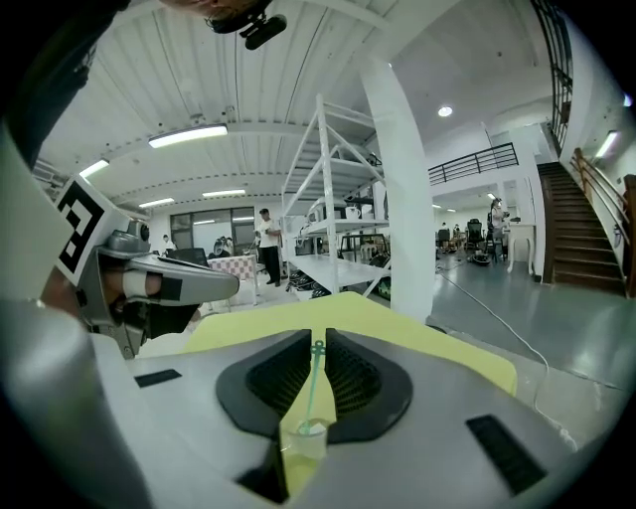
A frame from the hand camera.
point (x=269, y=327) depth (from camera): 0.42 m.
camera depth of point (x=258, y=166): 3.12 m.
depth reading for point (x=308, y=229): 1.24 m.
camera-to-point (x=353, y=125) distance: 0.98 m.
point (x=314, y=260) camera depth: 2.09 m.
